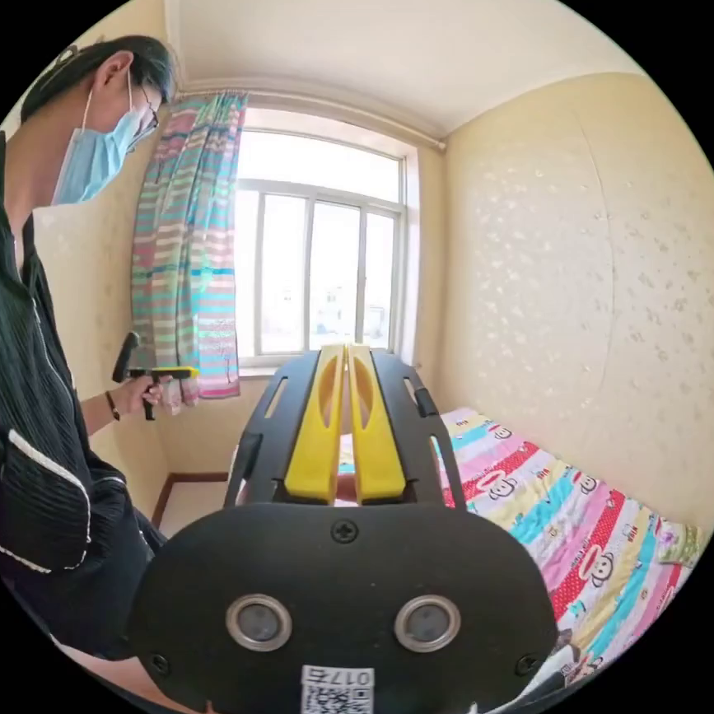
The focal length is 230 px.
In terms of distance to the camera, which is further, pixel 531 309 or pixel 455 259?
pixel 455 259

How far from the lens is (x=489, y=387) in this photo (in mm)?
1425

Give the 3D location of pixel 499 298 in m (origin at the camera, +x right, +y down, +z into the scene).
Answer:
(0.934, -0.374, 1.322)

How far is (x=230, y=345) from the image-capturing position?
47.75 inches

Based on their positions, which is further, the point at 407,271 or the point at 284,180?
the point at 407,271

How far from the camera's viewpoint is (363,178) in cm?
157.2

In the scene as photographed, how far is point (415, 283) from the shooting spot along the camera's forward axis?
173.3 centimetres

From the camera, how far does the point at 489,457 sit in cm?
102.5

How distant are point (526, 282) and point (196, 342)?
1.934 metres

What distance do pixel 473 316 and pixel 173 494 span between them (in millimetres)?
2666

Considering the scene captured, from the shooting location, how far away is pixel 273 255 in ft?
4.769

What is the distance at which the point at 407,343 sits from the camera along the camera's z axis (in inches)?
73.46

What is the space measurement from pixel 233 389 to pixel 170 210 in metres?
1.130

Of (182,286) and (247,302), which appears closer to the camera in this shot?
(182,286)

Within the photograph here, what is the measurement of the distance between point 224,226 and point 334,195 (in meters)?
0.856

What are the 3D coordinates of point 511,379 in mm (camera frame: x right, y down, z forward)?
(969, 141, 1270)

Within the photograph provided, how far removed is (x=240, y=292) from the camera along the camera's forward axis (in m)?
1.406

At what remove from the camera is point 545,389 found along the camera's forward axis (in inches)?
41.10

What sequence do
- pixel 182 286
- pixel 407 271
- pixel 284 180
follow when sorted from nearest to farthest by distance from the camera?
pixel 182 286 → pixel 284 180 → pixel 407 271

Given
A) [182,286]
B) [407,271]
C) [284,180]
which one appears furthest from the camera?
[407,271]

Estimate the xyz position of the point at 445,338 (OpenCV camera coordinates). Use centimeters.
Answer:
(73.1, -15.2, 181.8)

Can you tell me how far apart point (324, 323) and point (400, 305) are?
66.4 centimetres

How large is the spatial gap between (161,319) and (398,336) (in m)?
1.697
